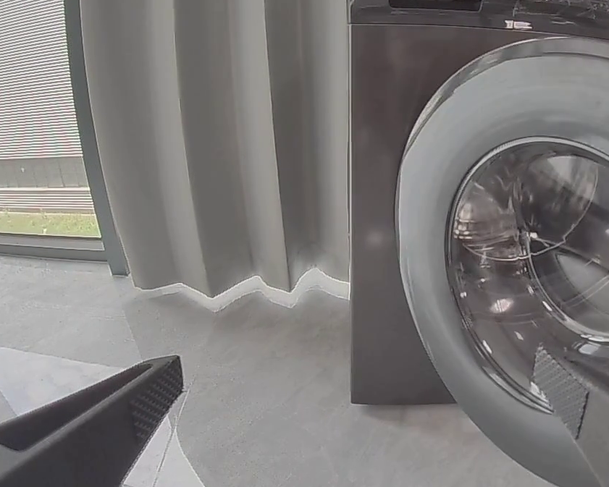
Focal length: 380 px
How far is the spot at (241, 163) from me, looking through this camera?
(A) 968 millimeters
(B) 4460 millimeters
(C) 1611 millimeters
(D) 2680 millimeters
(A) 968 millimeters
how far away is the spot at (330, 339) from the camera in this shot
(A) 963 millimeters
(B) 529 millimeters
(A) 963 millimeters
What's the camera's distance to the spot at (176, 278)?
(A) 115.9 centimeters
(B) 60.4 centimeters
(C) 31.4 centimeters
(A) 115.9 centimeters
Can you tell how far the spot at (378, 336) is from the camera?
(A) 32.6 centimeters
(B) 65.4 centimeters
(B) 65.4 centimeters
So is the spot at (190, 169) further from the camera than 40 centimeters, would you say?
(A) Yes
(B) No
(A) Yes
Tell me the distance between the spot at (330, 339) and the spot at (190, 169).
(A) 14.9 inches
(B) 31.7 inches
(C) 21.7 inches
(C) 21.7 inches
